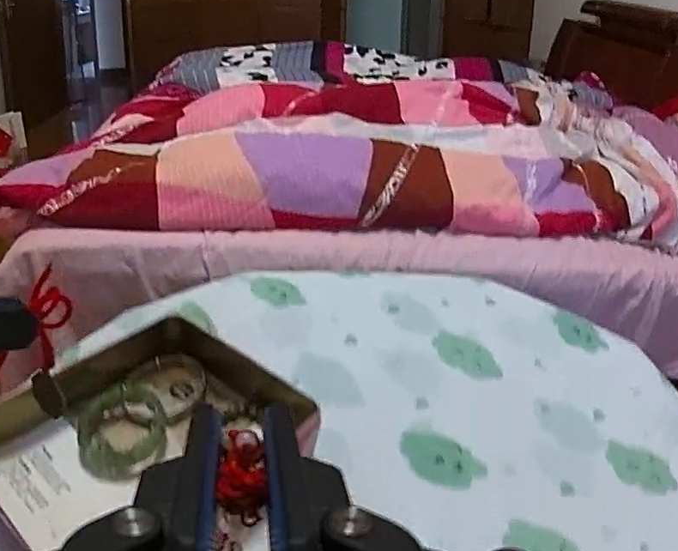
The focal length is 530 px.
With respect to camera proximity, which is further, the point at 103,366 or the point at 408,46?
the point at 408,46

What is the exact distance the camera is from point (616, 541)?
28.9cm

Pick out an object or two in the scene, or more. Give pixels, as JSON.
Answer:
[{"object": "red knot", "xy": [238, 475]}]

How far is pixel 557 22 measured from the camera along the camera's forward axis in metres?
2.865

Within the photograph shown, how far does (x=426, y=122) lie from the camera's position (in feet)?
4.010

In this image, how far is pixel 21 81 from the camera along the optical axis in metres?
2.954

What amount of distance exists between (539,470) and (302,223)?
2.254 feet

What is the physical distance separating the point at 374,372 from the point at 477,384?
0.088 metres

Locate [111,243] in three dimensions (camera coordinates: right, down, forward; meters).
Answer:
(-0.404, -0.060, 0.878)

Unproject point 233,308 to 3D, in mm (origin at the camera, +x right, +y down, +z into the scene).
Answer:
(-97, 30, 475)

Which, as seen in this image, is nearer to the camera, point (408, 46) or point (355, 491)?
point (355, 491)

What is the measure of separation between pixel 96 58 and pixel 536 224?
14.475 feet

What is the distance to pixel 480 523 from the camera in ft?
1.010

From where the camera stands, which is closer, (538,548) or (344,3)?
(538,548)

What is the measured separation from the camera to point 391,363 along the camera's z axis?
43.8cm

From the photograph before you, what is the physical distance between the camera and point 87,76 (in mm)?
4123

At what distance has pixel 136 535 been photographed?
6.8 cm

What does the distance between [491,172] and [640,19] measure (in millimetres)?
1632
